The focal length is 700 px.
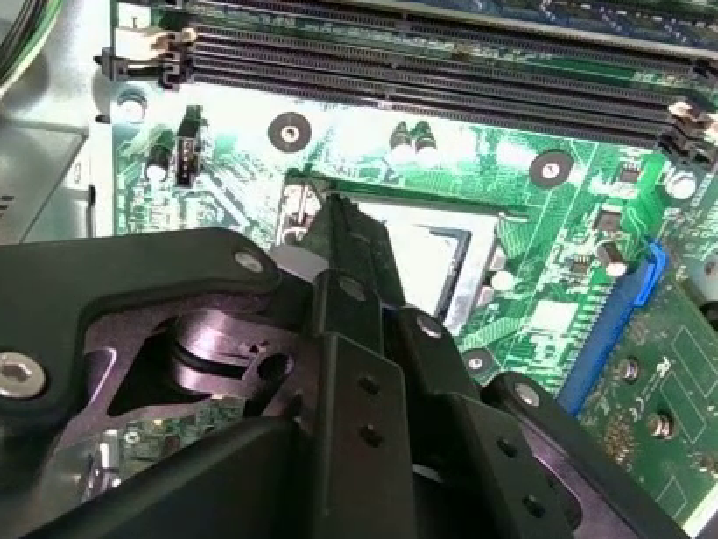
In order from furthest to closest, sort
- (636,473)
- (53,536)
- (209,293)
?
(636,473) > (209,293) > (53,536)

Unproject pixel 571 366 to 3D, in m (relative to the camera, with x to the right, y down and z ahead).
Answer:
(0.074, 0.034, 0.249)

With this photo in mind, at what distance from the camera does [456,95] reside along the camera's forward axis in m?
0.185

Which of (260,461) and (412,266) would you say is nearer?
(260,461)

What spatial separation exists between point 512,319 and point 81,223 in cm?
14.3

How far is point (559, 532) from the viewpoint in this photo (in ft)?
0.280

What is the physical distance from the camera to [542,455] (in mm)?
116

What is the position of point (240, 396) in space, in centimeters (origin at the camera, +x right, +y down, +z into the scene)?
(-2.0, 2.1, 11.5)

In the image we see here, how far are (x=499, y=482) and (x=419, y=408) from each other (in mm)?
24

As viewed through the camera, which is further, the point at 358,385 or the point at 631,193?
the point at 631,193

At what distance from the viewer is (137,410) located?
0.104 m

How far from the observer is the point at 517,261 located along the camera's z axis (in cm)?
22.3

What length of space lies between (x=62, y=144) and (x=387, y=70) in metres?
0.094

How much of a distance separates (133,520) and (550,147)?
0.166 meters

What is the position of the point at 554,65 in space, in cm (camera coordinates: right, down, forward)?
(5.1, -5.3, 18.7)

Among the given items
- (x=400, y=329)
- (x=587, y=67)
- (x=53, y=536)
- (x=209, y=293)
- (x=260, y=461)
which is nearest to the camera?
(x=53, y=536)

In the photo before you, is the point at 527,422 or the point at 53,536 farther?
the point at 527,422

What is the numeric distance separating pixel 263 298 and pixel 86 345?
3.2cm

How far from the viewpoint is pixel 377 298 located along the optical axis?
12.8 cm

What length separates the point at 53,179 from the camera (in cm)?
17.5

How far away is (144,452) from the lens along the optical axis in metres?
0.266

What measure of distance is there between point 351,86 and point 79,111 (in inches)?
3.15

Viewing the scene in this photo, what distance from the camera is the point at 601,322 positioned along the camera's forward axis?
23.4 cm
